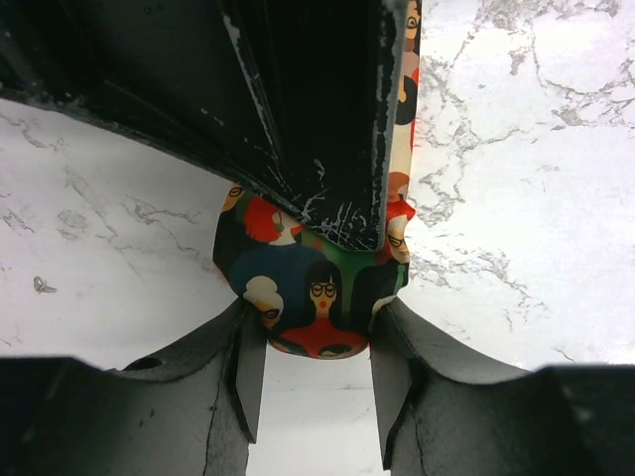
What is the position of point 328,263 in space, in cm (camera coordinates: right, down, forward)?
(0.2, 0.7, 10.8)

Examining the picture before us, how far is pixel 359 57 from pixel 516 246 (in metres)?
0.118

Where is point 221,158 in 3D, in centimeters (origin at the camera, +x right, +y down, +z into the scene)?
(-2.2, -1.8, 8.4)

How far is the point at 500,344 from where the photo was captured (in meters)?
0.165

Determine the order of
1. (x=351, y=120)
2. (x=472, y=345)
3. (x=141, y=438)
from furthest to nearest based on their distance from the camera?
(x=472, y=345), (x=351, y=120), (x=141, y=438)

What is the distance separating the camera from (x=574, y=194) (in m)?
0.145

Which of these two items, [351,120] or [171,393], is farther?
[351,120]

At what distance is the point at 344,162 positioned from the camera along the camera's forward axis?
8.3cm

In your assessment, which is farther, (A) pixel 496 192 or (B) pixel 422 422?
(A) pixel 496 192

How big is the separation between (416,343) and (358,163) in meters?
0.041

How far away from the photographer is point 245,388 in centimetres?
9.6

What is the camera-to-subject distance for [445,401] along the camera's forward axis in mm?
54

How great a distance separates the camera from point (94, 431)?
1.57 inches

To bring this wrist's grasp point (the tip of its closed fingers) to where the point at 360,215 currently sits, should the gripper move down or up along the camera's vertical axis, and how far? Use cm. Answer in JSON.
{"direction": "up", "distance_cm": 2.4}

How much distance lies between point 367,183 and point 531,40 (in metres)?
0.092

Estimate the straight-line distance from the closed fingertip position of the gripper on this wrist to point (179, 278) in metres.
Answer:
0.058

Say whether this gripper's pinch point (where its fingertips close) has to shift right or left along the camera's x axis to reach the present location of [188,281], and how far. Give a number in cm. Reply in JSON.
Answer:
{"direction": "left", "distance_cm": 5.4}

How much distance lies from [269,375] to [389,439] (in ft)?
0.274

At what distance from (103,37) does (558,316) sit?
0.585ft

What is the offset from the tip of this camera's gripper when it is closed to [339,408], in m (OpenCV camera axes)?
(0.009, 0.058, 0.028)

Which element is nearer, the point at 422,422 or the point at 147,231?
the point at 422,422

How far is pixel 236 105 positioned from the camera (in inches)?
2.87

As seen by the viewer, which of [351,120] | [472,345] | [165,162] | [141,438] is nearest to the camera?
[141,438]

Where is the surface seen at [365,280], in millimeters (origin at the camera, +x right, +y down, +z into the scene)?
(12, 11, 109)

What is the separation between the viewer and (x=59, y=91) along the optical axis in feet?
0.214

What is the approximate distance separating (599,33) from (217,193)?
0.144 metres

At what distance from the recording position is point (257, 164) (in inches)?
3.37
